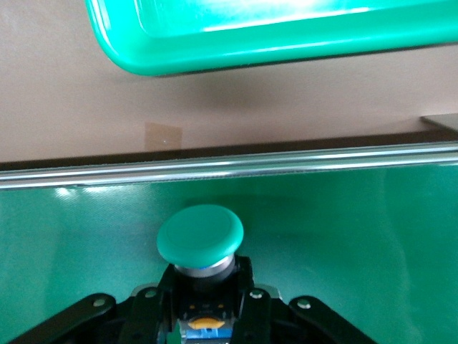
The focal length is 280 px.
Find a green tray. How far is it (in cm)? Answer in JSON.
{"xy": [152, 37], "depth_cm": 18.2}
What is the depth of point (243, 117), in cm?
20.2
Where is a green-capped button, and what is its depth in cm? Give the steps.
Pixel: (204, 233)
Edge pixels: (162, 254), (237, 217)
Apparent size = √((237 − 162)² + (254 − 217)²) = 84 px
Actual size ≈ 4.0 cm
Depth = focal length × actual size / apparent size = 280 × 4.0 / 84 = 13.3 cm
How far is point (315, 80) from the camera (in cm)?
18.7
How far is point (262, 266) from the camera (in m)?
0.171
